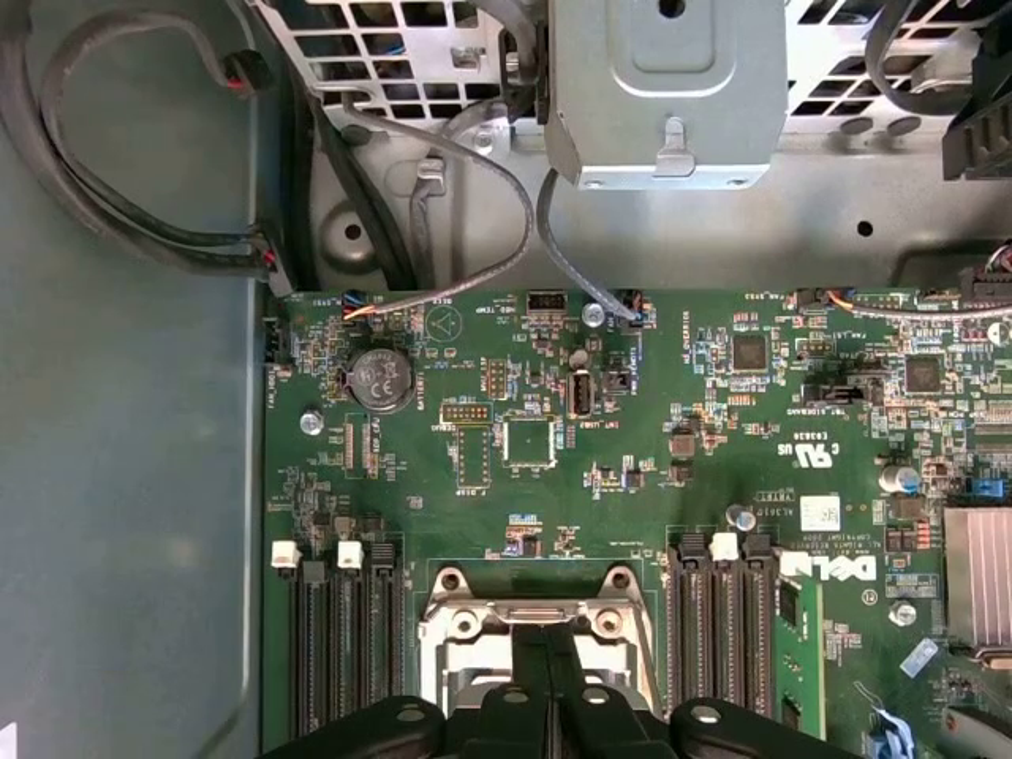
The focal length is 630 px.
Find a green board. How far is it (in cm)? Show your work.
Location: (486, 459)
Edges: (267, 517), (940, 523)
Size in the image = √((940 − 267)² + (523 − 517)²) = 673 px
Actual size ≈ 22.4 cm
Distance = focal length × actual size ÷ size in the image = 630 × 22.4 ÷ 673 = 21.0 cm
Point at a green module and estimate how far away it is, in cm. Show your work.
Location: (718, 481)
Edges: (265, 518), (979, 525)
Size in the image = √((979 − 265)² + (525 − 518)²) = 714 px
Actual size ≈ 22.9 cm
Distance = focal length × actual size ÷ size in the image = 630 × 22.9 ÷ 714 = 20.2 cm
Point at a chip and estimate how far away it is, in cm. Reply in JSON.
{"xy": [747, 347], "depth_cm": 20.8}
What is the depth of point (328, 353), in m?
0.21
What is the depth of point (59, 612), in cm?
11.9
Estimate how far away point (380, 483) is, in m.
0.21
